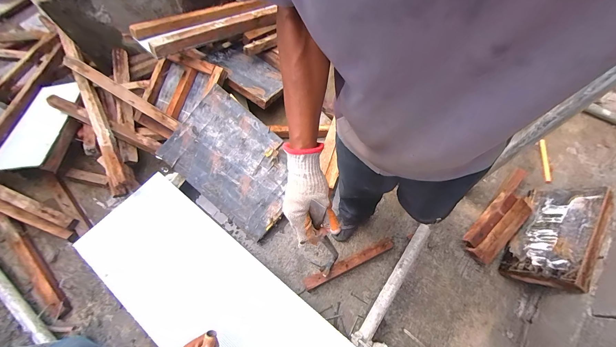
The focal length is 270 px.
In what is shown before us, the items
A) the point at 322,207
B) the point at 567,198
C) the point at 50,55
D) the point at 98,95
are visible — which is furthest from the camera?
the point at 50,55

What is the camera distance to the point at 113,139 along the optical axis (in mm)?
1158

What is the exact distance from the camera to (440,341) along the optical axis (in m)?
0.990

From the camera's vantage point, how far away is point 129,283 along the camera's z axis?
0.990 m

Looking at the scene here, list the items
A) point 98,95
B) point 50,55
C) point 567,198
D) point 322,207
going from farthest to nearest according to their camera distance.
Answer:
point 50,55 → point 98,95 → point 567,198 → point 322,207

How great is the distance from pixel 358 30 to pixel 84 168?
1.531m

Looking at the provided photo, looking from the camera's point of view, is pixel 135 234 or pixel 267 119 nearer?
pixel 135 234

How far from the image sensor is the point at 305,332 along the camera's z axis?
1053 millimetres

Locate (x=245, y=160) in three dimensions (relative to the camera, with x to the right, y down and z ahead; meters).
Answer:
(-0.271, -0.055, 1.156)

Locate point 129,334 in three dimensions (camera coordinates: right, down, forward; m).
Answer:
(-0.689, 0.620, 1.022)

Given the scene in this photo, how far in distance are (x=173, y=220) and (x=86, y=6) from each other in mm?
1082

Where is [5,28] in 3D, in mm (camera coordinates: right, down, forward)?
(-1954, -935, 1712)

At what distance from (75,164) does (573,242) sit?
2048 millimetres

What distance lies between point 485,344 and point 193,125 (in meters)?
1.436

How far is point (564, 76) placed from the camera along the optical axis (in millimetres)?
227

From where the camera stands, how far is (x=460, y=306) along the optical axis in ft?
3.400

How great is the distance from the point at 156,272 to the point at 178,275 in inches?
3.27

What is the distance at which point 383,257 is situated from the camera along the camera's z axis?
1.130 meters

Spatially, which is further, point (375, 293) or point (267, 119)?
point (267, 119)

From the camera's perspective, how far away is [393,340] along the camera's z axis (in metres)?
0.984

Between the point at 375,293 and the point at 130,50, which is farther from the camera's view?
the point at 130,50

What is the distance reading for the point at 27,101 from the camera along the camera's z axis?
4.236 feet

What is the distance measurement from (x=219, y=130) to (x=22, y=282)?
988 mm
